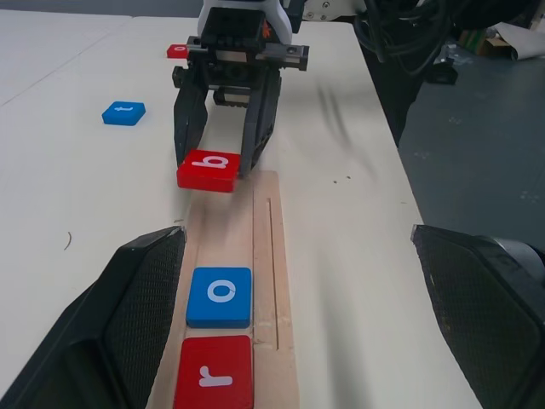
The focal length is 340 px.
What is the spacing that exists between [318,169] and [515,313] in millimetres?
233

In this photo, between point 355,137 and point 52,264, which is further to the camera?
point 355,137

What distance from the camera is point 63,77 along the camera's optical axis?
415 mm

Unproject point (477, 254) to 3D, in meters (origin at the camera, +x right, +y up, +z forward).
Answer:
(0.045, -0.011, 0.074)

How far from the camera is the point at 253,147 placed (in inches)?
8.50

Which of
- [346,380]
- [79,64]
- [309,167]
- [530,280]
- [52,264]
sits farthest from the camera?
[79,64]

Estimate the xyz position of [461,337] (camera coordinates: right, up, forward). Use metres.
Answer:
(0.044, -0.031, 0.078)

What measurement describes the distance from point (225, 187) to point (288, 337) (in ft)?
0.309

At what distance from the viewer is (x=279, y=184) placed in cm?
27.2

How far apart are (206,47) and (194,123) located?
4.9cm

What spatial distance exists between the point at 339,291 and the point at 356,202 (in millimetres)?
84

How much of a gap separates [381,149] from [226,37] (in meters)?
0.177

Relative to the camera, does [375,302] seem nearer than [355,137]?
Yes

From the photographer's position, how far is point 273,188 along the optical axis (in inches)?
10.48

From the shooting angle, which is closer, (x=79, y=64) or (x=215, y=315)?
(x=215, y=315)

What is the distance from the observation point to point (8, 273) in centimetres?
20.7

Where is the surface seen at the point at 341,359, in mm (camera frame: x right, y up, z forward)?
(34, -78, 170)

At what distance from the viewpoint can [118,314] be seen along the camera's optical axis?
0.202 ft

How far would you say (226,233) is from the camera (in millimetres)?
229

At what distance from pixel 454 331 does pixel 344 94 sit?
35.7 centimetres

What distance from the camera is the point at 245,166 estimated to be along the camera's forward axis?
0.703ft

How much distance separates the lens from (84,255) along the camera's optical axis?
21.6 cm

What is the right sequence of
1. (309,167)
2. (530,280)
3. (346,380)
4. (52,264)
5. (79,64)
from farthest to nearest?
1. (79,64)
2. (309,167)
3. (52,264)
4. (346,380)
5. (530,280)
